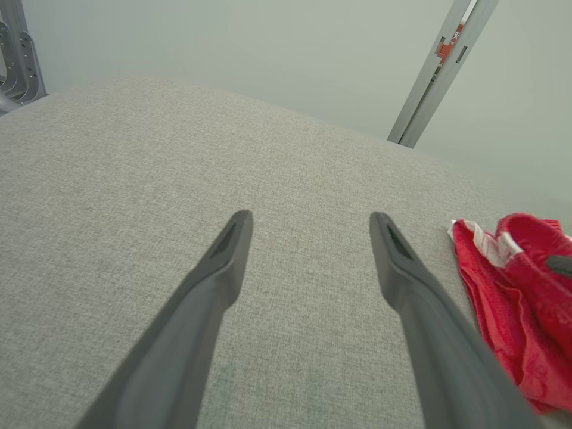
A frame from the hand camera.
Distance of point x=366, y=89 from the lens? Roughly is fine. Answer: Estimated at 0.67 m.
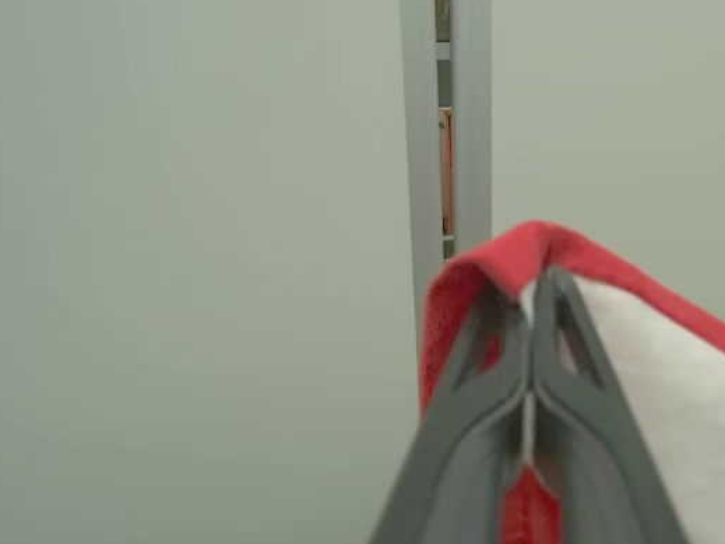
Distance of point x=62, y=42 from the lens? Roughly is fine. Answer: Estimated at 0.55 m.
